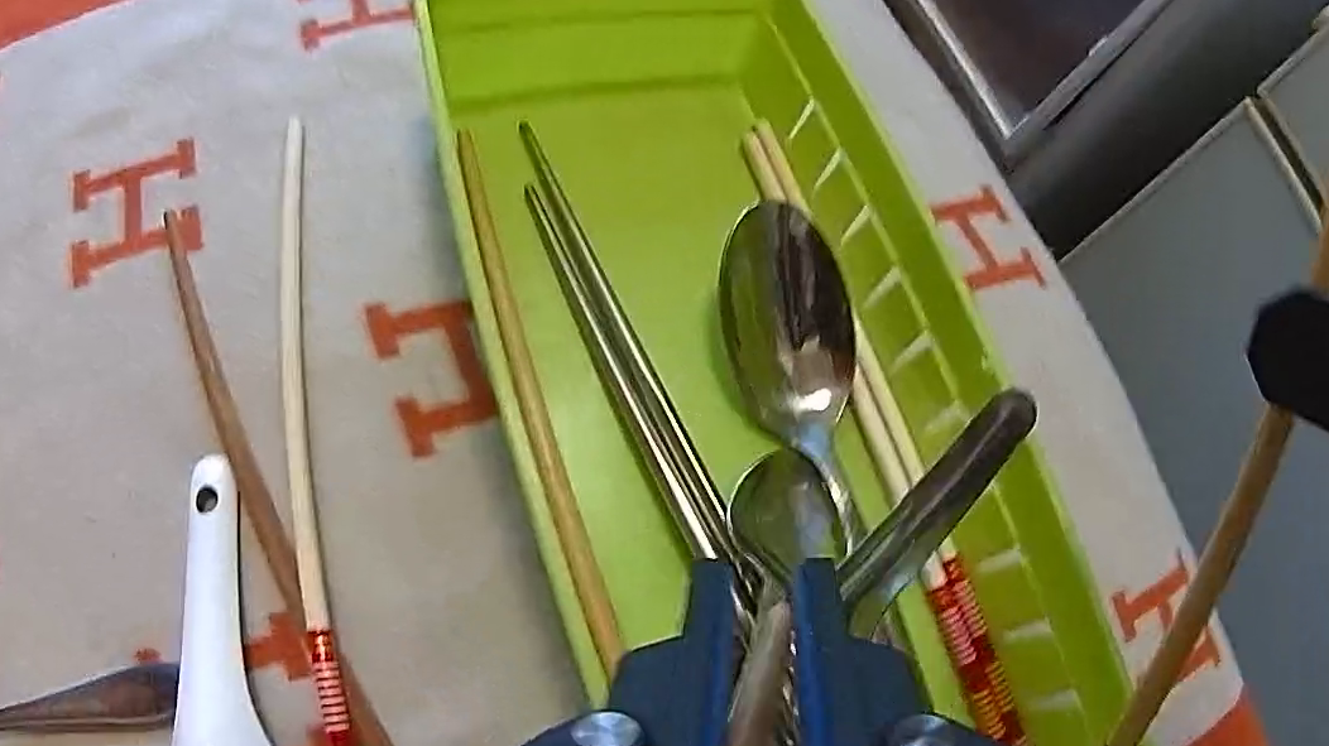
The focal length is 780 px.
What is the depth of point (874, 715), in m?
0.08
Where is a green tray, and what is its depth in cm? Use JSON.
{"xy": [637, 71], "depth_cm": 23.7}
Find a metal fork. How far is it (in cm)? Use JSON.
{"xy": [132, 698], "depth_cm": 13.2}
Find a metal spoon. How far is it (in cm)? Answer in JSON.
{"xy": [785, 304], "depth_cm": 20.0}
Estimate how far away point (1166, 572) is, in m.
0.24
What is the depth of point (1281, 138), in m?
0.43
